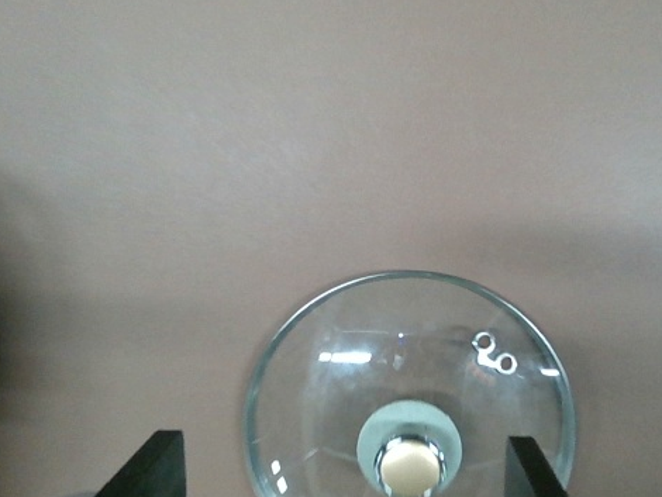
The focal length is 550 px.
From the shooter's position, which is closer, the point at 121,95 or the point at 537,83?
the point at 537,83

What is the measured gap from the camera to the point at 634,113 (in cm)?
35.9

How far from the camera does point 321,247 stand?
39.2 cm

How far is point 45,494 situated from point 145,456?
0.372m

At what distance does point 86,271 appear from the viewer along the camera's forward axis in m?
0.414

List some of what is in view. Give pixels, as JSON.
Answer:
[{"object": "glass lid", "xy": [411, 427]}]

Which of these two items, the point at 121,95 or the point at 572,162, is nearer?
the point at 572,162

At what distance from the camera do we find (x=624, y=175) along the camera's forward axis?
0.364m

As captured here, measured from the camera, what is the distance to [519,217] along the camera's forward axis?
37.5cm

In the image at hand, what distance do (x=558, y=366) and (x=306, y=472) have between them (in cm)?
20.2

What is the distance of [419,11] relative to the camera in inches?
14.58

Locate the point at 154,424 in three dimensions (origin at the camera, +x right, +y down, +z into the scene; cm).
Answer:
(-13.2, 13.2, 41.9)

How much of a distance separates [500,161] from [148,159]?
24.8 centimetres

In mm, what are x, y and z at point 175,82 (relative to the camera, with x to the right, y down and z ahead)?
(-108, -116, 394)

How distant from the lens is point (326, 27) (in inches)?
14.89

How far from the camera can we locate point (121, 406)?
16.56 inches

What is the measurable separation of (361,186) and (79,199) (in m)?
0.203
